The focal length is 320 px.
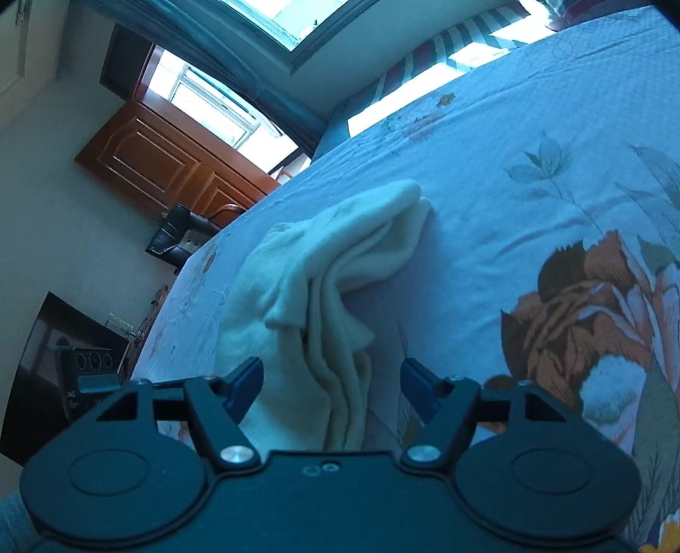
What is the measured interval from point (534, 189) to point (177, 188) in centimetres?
257.7

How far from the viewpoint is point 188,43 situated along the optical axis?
52.60 inches

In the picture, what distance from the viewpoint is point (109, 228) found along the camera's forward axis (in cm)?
194.7

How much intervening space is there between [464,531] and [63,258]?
263.2cm

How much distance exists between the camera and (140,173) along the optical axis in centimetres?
202.7

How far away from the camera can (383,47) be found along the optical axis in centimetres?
136.8

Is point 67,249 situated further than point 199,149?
No

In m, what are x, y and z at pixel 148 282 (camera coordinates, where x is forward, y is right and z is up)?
(2.103, -1.398, 0.054)

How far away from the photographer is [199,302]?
0.694 metres

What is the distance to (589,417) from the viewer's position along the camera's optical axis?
10.2 centimetres

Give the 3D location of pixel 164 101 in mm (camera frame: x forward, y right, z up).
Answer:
(2164, -1516, 1691)

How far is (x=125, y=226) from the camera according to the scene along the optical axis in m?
2.026

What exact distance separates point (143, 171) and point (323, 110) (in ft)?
4.809

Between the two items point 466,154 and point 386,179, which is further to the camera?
point 386,179

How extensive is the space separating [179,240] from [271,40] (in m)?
1.508

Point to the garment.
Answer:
[340, 272]

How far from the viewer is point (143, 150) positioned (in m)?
2.039

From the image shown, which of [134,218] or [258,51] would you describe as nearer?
[258,51]
